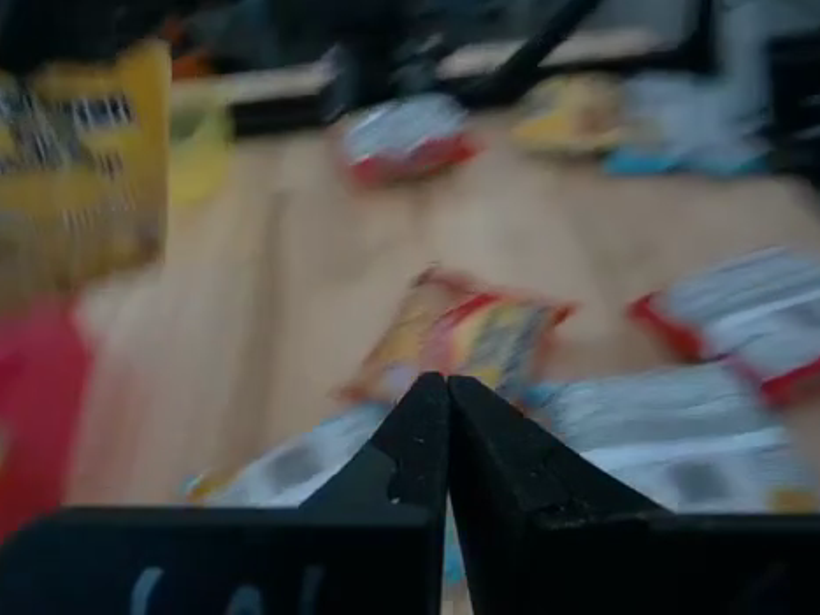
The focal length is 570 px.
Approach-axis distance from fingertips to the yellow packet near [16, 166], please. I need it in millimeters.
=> 153mm
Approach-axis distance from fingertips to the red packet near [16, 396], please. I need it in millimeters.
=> 209mm
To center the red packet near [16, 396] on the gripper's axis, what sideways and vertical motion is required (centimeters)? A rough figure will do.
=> 25cm left and 12cm down
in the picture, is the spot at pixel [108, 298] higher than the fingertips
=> yes
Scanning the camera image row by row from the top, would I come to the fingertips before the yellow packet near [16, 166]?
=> no
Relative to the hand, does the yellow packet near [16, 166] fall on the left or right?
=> left
